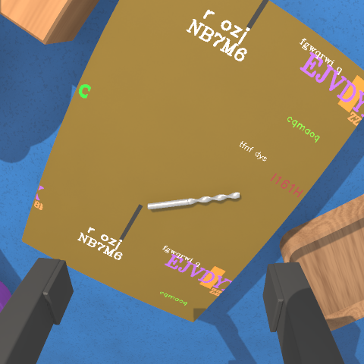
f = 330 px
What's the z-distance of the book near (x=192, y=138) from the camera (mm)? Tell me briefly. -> Depth: 168 mm.
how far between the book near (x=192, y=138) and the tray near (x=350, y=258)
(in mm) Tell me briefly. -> 162 mm or so.
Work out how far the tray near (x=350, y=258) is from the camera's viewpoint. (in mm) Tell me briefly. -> It's 230 mm away.
